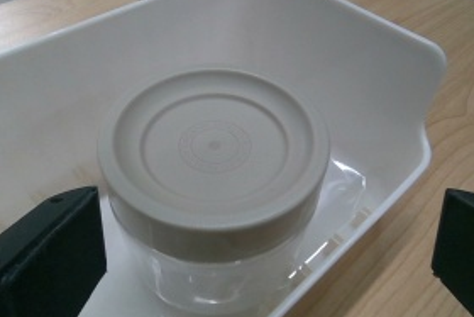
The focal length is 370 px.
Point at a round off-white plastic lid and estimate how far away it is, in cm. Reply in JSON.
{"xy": [214, 153], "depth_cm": 12.6}
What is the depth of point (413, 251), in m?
0.203
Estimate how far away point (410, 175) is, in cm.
17.0
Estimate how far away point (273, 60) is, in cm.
23.8
